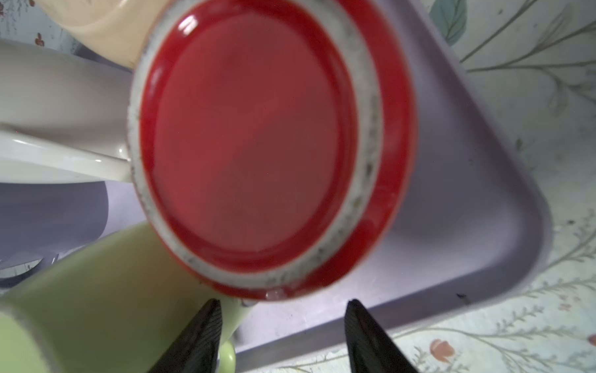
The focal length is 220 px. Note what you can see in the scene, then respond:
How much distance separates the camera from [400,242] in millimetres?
125

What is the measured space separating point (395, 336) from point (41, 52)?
0.839 feet

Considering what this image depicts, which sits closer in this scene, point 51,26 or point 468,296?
point 468,296

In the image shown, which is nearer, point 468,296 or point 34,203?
point 468,296

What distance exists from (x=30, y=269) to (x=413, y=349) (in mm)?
346

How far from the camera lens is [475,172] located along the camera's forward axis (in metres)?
0.110

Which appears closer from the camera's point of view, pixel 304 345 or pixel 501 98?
pixel 501 98

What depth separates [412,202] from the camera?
0.120 metres

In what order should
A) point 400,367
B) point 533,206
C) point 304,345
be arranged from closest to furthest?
point 400,367
point 533,206
point 304,345

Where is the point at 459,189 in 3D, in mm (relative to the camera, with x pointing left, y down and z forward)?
(-78, 2, 113)

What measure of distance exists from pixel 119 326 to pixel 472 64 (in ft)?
0.581

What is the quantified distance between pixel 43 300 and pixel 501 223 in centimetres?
18.4

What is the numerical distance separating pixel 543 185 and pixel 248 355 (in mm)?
195

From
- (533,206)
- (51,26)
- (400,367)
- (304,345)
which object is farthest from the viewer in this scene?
(51,26)

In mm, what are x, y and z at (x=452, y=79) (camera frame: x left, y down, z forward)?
(-68, -45, 103)

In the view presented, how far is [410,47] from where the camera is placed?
111mm

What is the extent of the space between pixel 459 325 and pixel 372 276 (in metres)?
0.047

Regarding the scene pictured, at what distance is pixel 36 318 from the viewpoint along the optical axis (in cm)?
6.3

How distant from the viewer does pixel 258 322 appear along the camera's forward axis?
0.160 m

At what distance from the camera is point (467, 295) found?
112 mm

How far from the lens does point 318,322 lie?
0.477ft

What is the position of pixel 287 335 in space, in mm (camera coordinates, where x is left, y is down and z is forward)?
(8, 96, 154)

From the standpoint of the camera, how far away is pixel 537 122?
104mm
